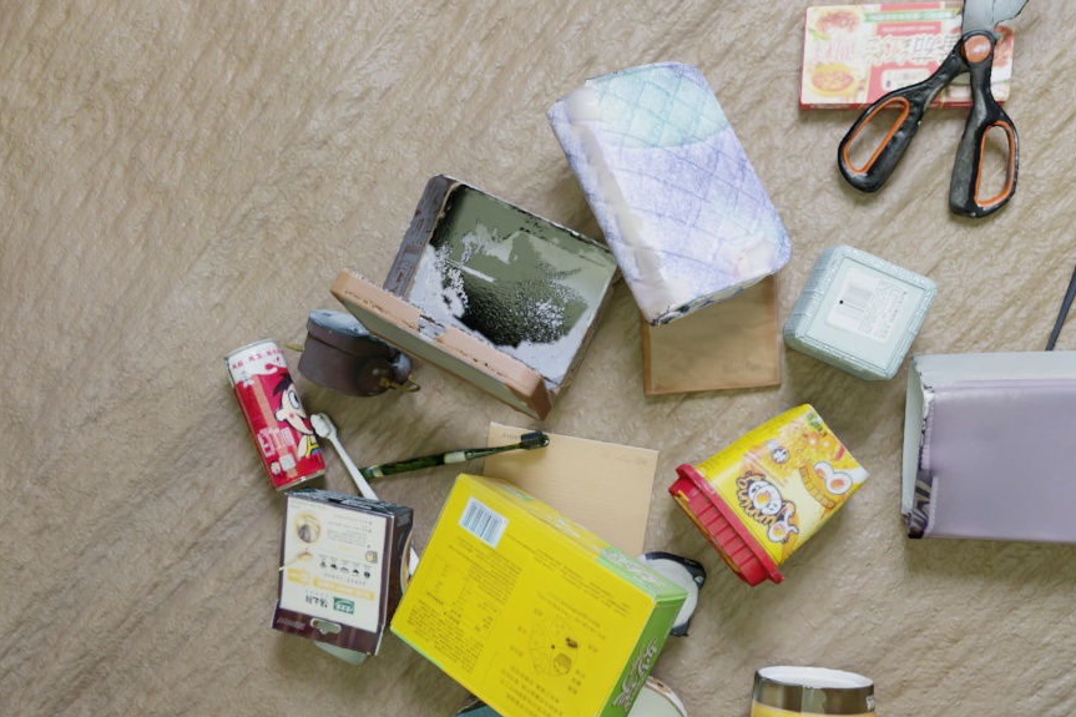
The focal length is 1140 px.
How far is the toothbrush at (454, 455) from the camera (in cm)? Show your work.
Edges: (362, 474), (548, 437)
Real size parallel to the image plane ≈ 16.8 cm
Size in the image = √((548 - 362)² + (474 - 437)²) = 190 px
Distance = focal length · real size / size in the image = 1140 · 16.8 / 190 = 100.8 cm
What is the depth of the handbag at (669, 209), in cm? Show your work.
Edges: (612, 72), (726, 298)
Real size parallel to the image plane ≈ 19.7 cm
Size in the image = √((726 - 612)² + (298 - 72)²) = 253 px
Distance = focal length · real size / size in the image = 1140 · 19.7 / 253 = 88.8 cm
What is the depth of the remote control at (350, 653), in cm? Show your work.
Edges: (418, 555), (327, 653)
Real size parallel to the image plane ≈ 12.4 cm
Size in the image = √((418 - 327)² + (653 - 555)²) = 134 px
Distance = focal length · real size / size in the image = 1140 · 12.4 / 134 = 105.5 cm
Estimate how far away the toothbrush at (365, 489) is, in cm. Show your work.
Edges: (314, 413), (415, 568)
Real size parallel to the image plane ≈ 16.7 cm
Size in the image = √((415 - 314)² + (568 - 413)²) = 185 px
Distance = focal length · real size / size in the image = 1140 · 16.7 / 185 = 102.9 cm
